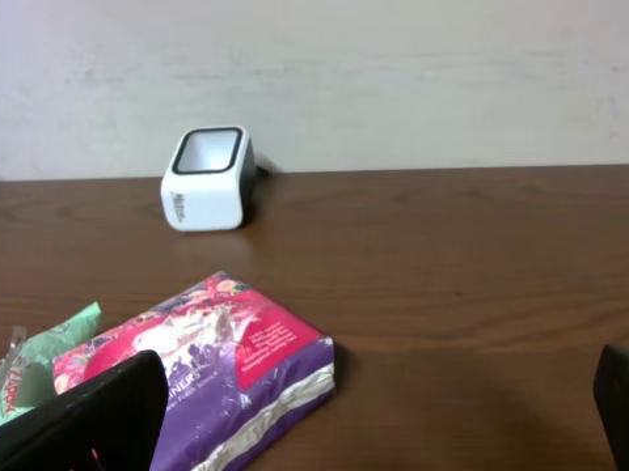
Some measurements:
How far is the teal packet from where the fingertips are?
About 26.4 cm
